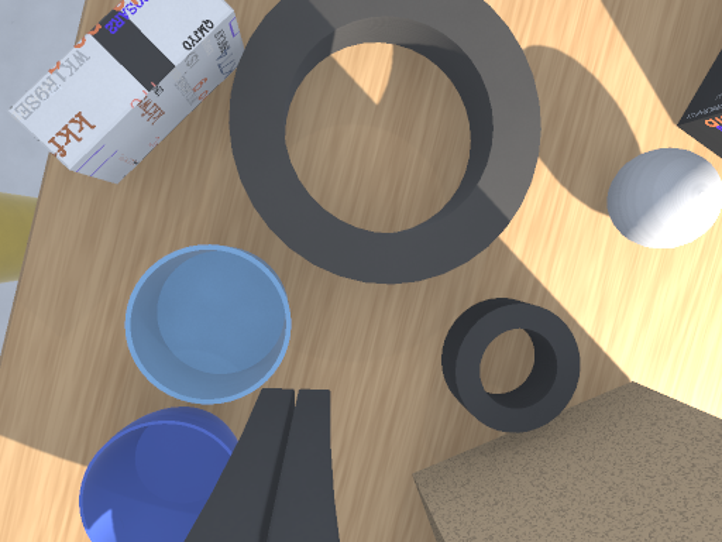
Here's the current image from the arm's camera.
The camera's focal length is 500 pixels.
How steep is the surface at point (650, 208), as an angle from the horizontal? 51°
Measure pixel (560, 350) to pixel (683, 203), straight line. 2.7 inches
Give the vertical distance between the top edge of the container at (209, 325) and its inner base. 1.1 inches
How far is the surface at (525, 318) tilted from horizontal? 0°
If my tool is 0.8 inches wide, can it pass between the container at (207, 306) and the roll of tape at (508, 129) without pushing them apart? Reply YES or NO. NO
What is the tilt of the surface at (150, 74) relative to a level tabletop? 1°
